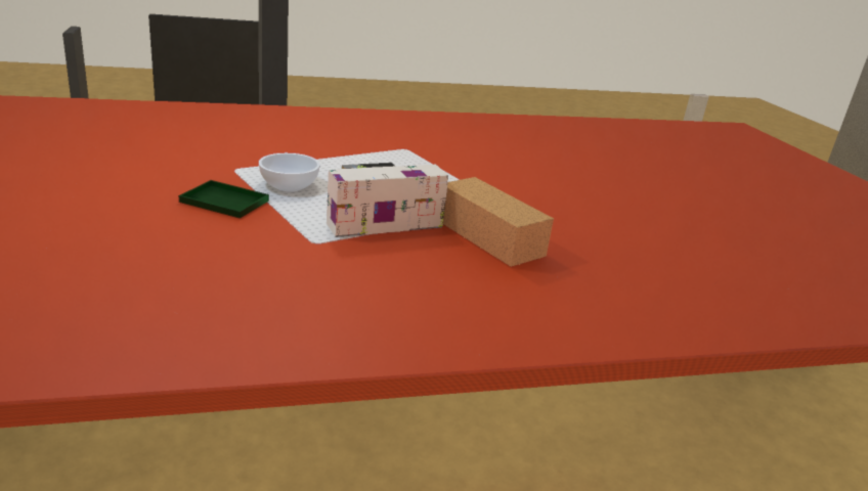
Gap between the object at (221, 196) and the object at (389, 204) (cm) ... 10.7 cm
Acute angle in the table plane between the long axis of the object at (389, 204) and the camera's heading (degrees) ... 63 degrees
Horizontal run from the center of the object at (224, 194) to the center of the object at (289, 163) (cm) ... 11.2 cm
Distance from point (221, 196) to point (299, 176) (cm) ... 11.6 cm
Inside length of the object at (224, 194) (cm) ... 9.6 cm
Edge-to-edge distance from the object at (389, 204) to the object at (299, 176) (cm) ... 9.8 cm
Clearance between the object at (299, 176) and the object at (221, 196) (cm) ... 2.5 cm
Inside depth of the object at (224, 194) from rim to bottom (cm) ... 0.8 cm
